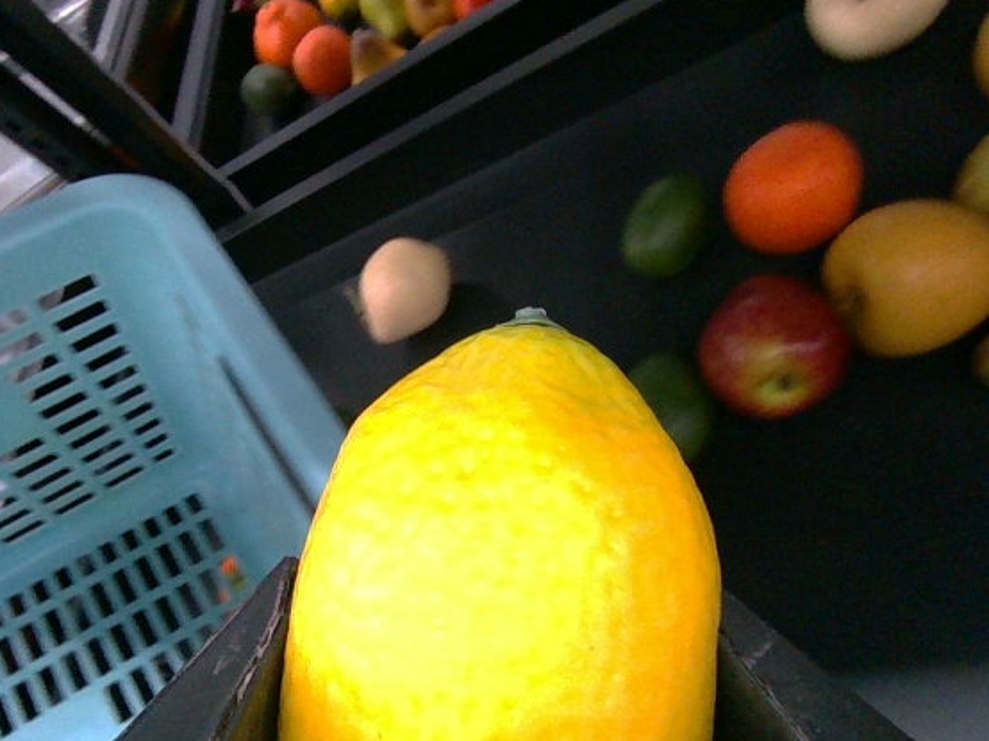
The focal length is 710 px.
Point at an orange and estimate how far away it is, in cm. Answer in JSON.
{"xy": [793, 188], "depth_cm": 46.3}
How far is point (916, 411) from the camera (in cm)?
41.9
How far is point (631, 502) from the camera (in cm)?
7.1
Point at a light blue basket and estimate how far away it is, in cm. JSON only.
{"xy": [93, 443], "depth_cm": 35.1}
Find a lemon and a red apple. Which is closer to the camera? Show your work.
Lemon: at (498, 674), depth ≈ 6.4 cm
Red apple: at (777, 340), depth ≈ 41.8 cm
Depths: 6.4 < 41.8
Closer: lemon
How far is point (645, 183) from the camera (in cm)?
60.9
